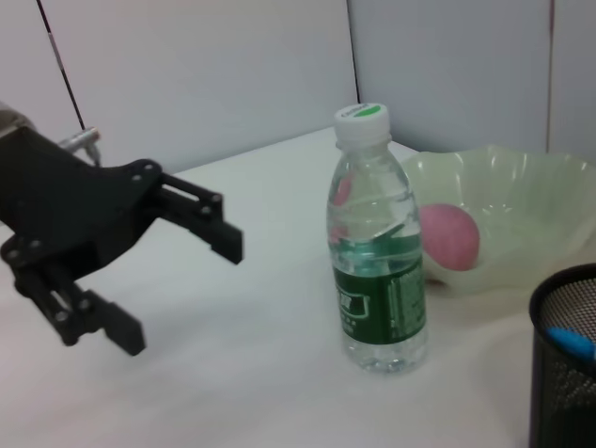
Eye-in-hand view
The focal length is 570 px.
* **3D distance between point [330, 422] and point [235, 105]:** 55.4 cm
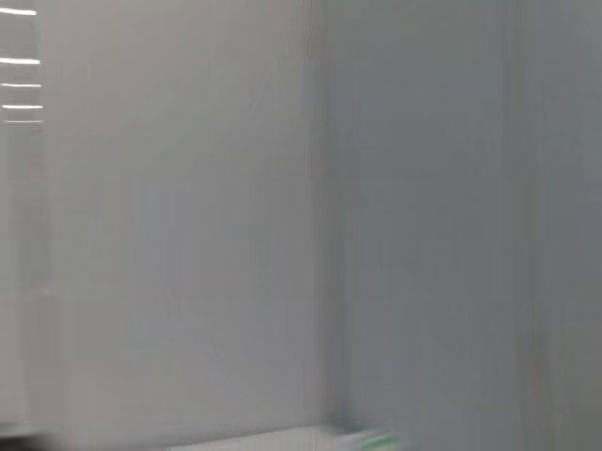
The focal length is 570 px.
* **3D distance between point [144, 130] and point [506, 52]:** 44.8 cm
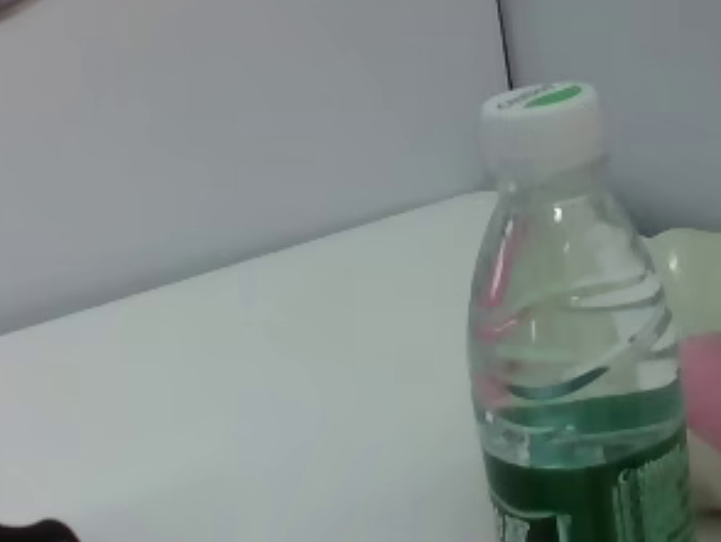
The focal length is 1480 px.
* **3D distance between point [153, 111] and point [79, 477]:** 28.4 cm
